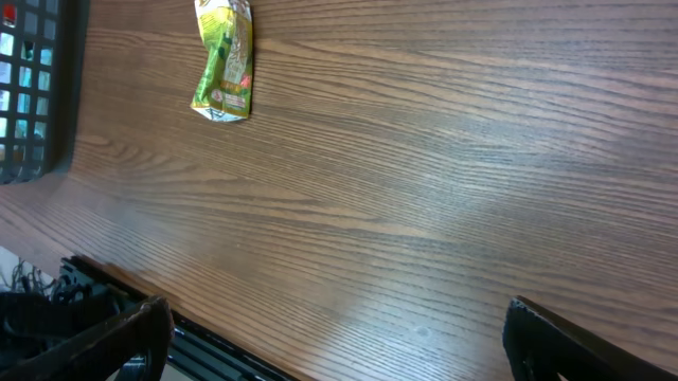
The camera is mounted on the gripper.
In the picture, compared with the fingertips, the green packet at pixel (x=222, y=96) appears higher.
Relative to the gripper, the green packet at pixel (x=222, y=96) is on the left.
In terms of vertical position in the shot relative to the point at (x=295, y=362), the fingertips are further up.
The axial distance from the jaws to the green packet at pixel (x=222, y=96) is 31 centimetres.
